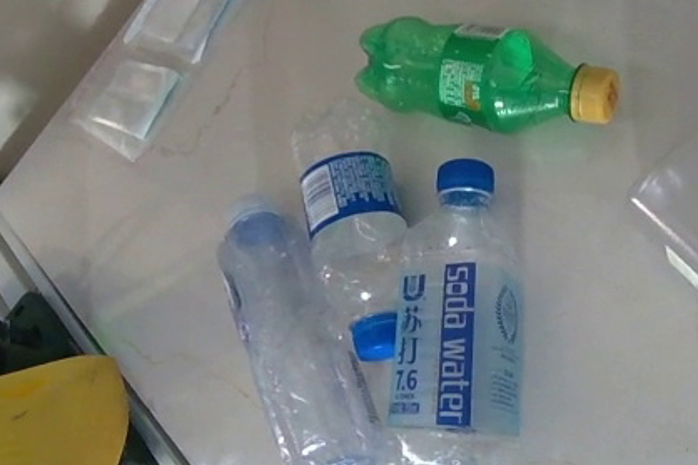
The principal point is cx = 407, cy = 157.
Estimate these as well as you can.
Compute the offset of the green bottle from the fingertips (where they meet when closed) in the camera frame, x forward, y right, z down, in cm.
26.7, 4.4, -7.7
